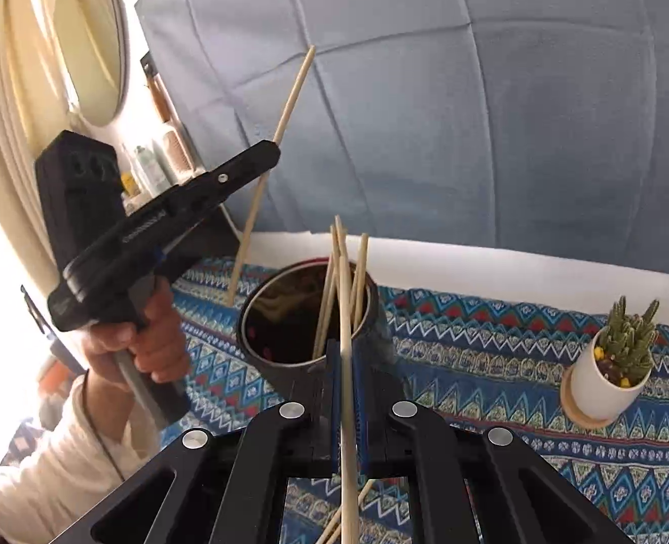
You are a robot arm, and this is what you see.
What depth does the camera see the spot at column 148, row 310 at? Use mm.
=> 177 mm
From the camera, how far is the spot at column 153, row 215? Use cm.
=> 14.0 cm
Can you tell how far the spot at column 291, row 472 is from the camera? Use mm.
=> 67 mm
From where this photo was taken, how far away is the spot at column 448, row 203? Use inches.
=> 15.7 in
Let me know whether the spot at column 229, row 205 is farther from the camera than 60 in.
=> no
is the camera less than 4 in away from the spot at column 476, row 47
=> no
